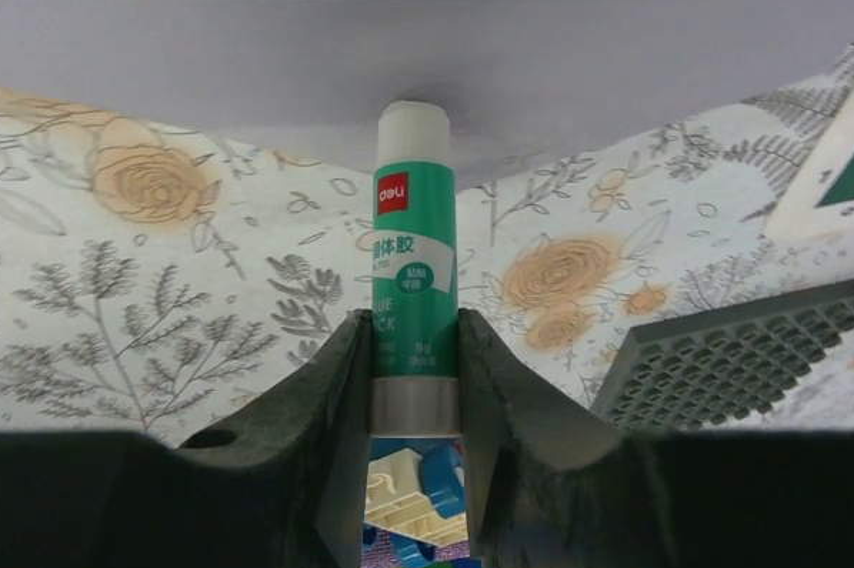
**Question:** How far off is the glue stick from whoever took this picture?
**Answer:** 5.3 inches.

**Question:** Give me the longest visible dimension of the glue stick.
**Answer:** 3.0 inches.

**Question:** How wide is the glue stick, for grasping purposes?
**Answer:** 0.7 inches.

